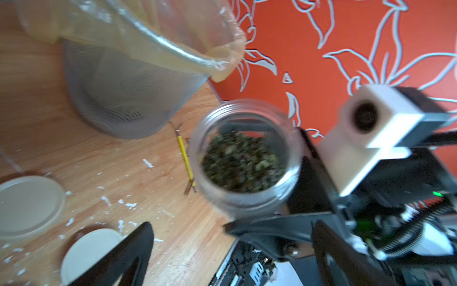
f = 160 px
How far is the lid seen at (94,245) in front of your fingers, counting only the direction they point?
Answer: approx. 10.0 centimeters
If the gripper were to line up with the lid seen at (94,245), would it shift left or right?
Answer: left
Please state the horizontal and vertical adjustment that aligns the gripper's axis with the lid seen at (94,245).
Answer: left: 22.7 centimeters, down: 18.1 centimeters
